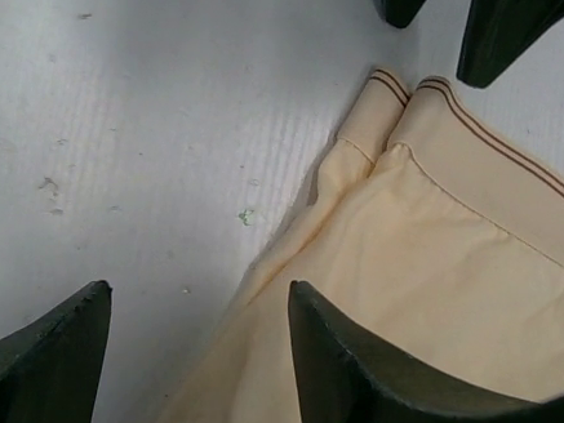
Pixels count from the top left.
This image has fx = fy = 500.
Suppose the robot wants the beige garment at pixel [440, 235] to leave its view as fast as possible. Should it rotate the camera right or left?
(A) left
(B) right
A
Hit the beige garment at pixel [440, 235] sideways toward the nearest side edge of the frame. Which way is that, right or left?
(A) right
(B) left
A
